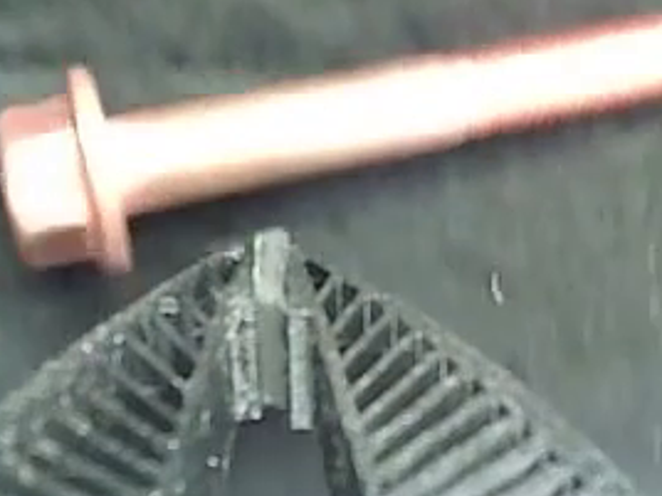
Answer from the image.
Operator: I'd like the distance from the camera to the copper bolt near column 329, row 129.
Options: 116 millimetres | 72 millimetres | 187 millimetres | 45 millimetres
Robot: 116 millimetres
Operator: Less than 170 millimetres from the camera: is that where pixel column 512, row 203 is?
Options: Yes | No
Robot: Yes
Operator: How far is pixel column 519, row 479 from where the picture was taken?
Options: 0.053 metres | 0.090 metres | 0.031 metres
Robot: 0.090 metres
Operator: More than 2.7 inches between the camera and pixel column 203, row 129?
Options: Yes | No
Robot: Yes
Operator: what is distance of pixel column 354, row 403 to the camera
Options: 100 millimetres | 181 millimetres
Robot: 100 millimetres
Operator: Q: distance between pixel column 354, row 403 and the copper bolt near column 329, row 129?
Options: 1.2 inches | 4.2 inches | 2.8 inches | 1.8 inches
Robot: 1.2 inches
